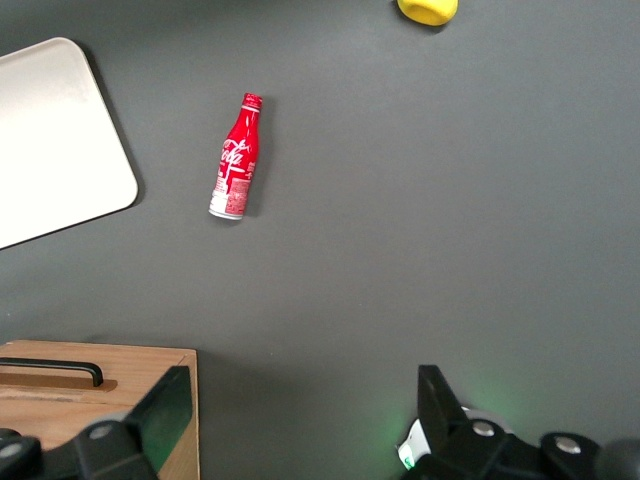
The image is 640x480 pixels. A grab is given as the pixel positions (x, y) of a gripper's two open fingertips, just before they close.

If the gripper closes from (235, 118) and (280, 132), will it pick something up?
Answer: No

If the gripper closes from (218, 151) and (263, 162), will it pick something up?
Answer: Yes

